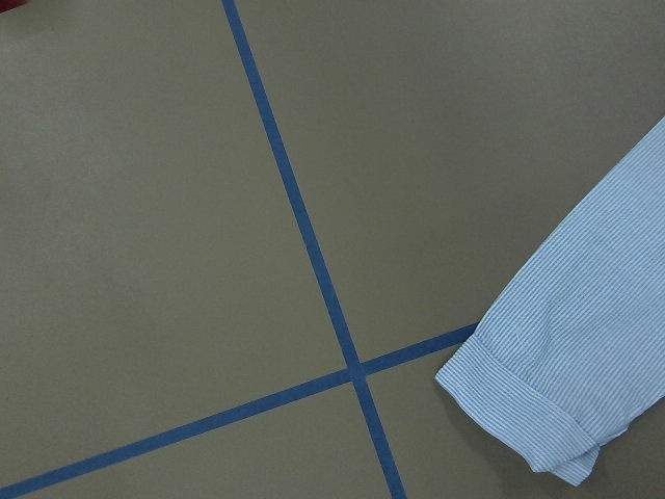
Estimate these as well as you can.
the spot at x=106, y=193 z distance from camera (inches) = 16
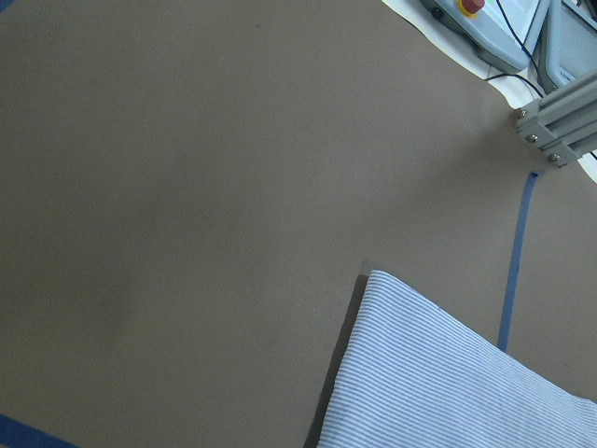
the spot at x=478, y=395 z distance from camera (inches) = 12
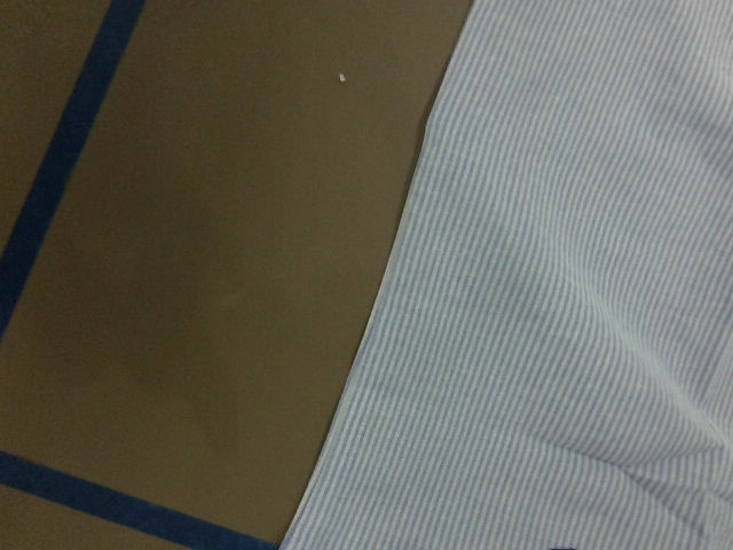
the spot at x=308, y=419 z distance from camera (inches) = 7
